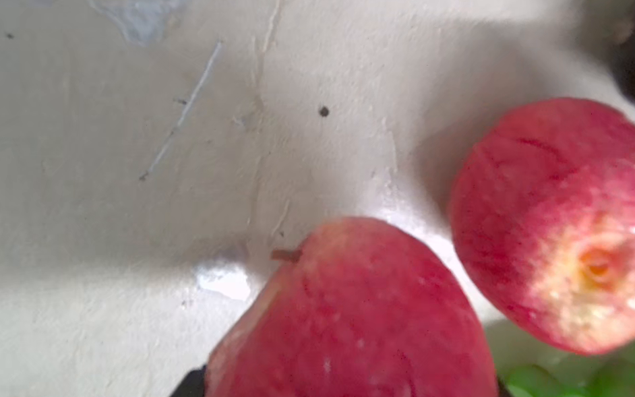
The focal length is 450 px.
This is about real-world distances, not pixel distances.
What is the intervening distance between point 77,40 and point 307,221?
0.245ft

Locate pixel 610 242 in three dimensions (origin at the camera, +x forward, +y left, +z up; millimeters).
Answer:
(93, -61, -8)

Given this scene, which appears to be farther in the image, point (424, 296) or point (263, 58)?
point (263, 58)

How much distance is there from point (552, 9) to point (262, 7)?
84 millimetres

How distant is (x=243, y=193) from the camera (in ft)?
0.428

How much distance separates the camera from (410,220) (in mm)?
141

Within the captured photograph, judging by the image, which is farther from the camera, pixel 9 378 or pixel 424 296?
pixel 9 378

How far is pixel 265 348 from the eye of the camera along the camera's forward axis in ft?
0.259

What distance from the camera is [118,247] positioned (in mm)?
131

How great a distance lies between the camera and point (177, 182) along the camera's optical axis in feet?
0.416

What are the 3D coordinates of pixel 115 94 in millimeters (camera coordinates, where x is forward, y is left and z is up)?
(117, 51, 26)

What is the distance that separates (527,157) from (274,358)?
0.069 meters

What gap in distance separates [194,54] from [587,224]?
0.327 feet

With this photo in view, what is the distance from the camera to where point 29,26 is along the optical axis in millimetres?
109

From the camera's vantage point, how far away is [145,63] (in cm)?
11.5

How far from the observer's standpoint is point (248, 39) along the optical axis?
0.116m

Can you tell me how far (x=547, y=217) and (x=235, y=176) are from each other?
0.262 ft

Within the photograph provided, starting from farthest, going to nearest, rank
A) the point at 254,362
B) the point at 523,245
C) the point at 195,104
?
the point at 195,104 > the point at 523,245 > the point at 254,362

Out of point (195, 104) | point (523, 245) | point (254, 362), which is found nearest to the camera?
point (254, 362)

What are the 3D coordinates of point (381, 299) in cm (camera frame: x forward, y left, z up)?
(8.2, -1.1, -1.6)

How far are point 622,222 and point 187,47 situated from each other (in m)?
0.107

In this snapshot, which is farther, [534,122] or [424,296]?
[534,122]

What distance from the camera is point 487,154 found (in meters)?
0.111
